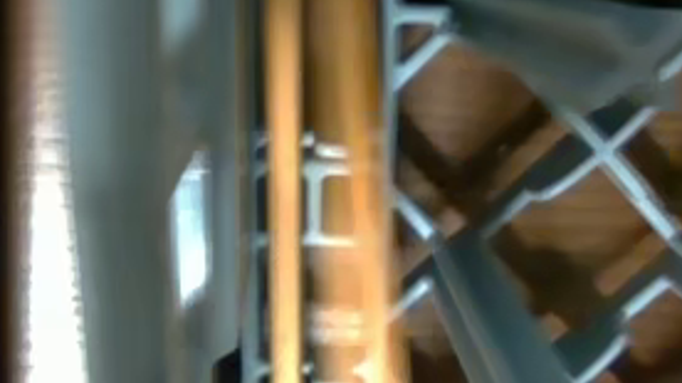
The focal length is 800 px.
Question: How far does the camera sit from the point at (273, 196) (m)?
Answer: It's roughly 0.165 metres from the lens.

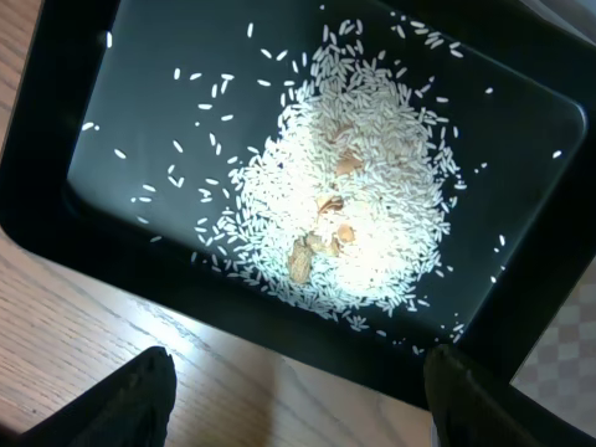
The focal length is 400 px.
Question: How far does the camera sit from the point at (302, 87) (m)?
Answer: It's roughly 0.211 metres from the lens.

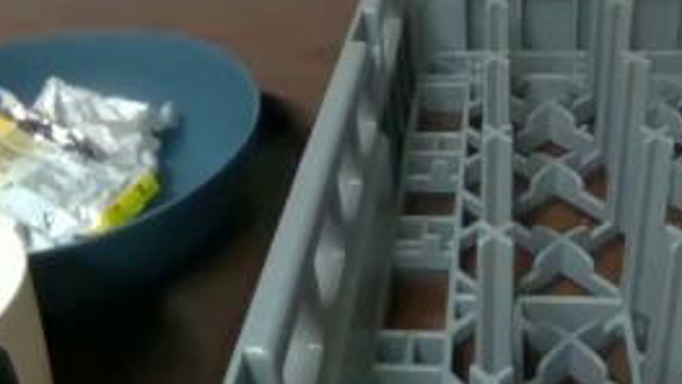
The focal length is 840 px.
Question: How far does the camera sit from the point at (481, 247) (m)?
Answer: It's roughly 0.233 metres from the lens.

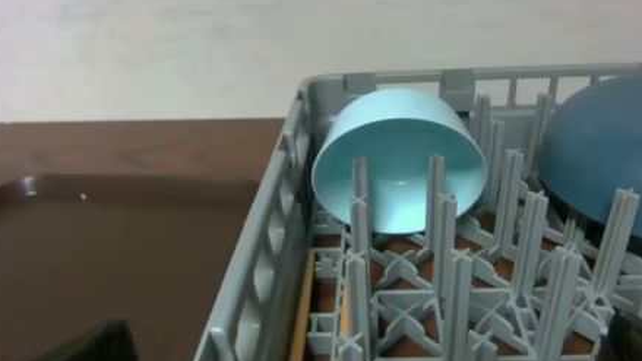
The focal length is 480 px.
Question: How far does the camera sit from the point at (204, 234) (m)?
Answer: It's roughly 0.415 metres from the lens.

